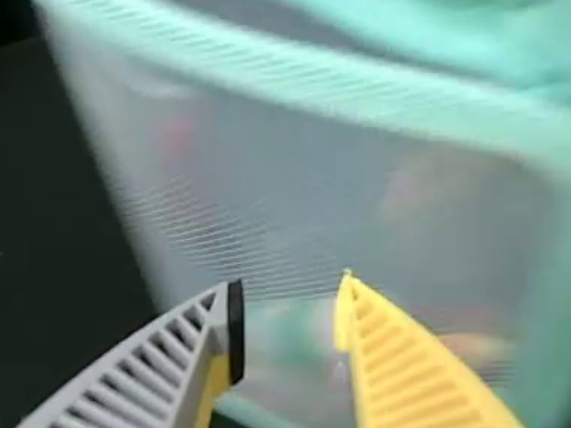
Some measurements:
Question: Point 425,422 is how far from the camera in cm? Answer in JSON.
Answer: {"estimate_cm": 9.8}

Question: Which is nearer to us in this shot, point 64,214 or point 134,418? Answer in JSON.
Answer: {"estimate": "point 134,418"}

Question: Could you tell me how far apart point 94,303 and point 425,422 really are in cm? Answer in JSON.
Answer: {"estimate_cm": 25.2}

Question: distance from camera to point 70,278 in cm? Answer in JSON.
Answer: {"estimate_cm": 33.4}

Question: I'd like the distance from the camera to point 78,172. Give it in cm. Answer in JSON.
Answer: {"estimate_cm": 38.0}

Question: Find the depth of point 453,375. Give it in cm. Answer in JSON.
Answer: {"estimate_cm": 10.7}

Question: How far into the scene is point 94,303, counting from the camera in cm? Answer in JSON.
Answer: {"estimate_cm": 32.4}

